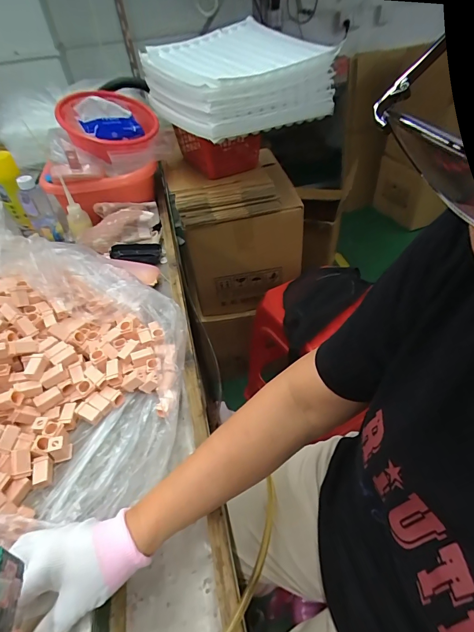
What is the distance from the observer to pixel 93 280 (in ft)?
2.066

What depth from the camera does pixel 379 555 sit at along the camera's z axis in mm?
287

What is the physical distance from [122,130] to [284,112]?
380 mm

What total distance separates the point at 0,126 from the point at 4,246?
92.9cm

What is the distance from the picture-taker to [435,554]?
0.780 feet

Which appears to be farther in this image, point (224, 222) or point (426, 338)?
point (224, 222)

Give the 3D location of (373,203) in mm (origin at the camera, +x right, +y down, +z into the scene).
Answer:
(754, -621, 1943)

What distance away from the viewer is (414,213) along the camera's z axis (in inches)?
70.97

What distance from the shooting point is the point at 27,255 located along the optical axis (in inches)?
24.24

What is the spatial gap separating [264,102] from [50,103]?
2.642ft

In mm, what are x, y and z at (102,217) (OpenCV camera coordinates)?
(-325, -239, 855)

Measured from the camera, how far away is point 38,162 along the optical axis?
1.190 meters

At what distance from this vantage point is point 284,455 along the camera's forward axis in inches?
15.01

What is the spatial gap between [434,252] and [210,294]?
0.819m

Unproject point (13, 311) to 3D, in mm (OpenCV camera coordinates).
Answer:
(-368, -7, 580)

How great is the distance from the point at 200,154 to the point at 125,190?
29.7cm

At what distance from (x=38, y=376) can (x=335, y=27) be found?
92.64 inches

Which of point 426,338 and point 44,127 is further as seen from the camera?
point 44,127

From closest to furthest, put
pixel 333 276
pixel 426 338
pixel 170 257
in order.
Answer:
pixel 426 338, pixel 170 257, pixel 333 276

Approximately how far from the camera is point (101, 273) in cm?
65.9

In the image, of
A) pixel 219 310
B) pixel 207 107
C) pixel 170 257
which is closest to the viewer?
pixel 207 107

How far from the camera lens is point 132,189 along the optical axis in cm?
83.3

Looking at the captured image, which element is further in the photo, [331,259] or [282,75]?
[331,259]
